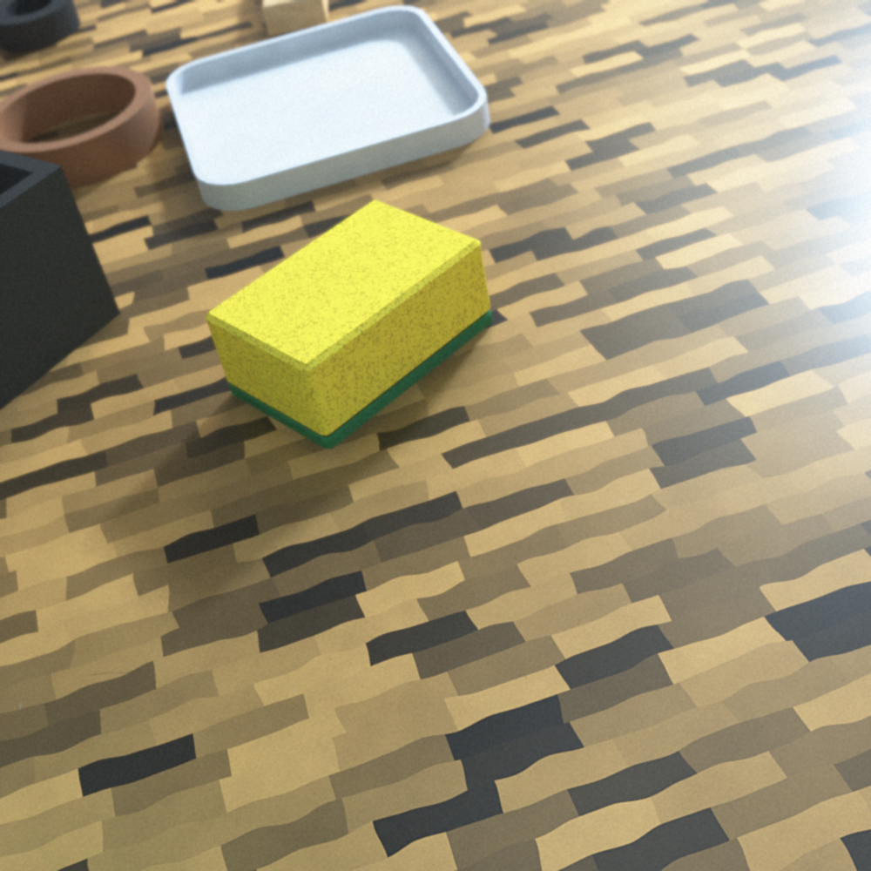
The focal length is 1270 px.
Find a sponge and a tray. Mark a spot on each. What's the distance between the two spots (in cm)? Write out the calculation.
Sponge: at (352, 320), depth ≈ 46.1 cm
Tray: at (324, 107), depth ≈ 67.3 cm
Offset across the image ≈ 13.6 cm
Depth offset = 67.3 - 46.1 = 21.2 cm
Distance = √(offset across the image² + depth offset²) = √(13.6² + 21.2²) = 25.2 cm
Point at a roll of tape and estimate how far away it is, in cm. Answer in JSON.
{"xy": [36, 23], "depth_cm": 79.1}
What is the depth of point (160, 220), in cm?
61.8
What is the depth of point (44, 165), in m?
0.516
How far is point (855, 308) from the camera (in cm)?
48.5
